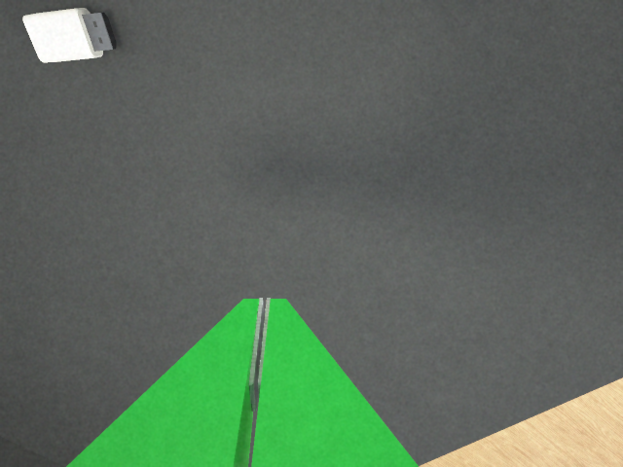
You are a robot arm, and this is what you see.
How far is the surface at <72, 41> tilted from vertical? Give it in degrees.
90
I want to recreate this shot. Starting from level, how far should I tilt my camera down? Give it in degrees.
58
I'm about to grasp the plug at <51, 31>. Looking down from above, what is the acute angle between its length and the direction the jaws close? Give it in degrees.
7
